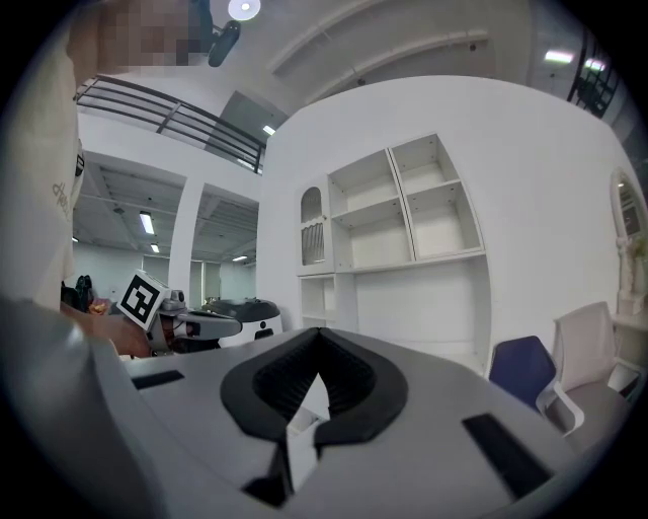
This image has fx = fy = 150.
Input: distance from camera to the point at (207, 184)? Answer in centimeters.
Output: approximately 148.0 cm
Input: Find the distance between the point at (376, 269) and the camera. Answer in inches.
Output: approximately 28.5 in
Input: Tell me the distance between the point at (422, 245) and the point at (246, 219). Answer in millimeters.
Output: approximately 2889 mm
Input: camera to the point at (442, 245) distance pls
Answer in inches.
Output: approximately 27.7 in
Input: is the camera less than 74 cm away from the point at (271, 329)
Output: no
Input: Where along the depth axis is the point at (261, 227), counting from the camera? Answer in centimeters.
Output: approximately 187.0 cm
